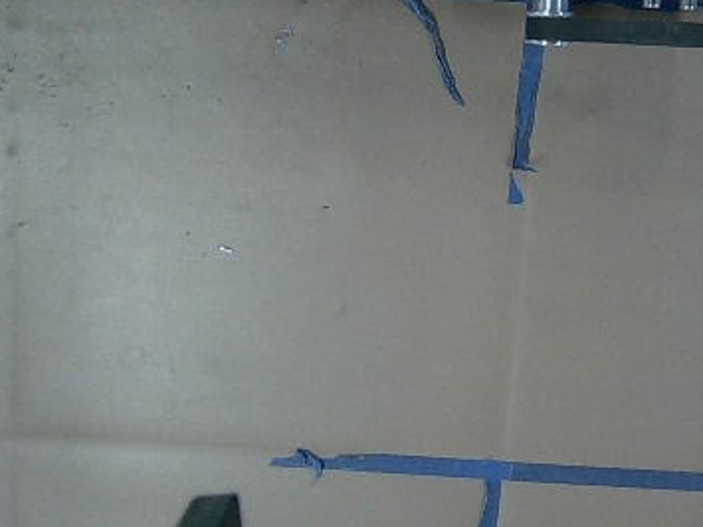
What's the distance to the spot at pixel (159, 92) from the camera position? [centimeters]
44.6 centimeters
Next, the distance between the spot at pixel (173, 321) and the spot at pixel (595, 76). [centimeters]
23.9 centimeters
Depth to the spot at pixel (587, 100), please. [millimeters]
428 millimeters
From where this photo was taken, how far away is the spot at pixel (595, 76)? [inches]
16.7 inches
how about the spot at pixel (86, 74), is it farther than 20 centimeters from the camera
yep
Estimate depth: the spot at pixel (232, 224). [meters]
0.458 meters
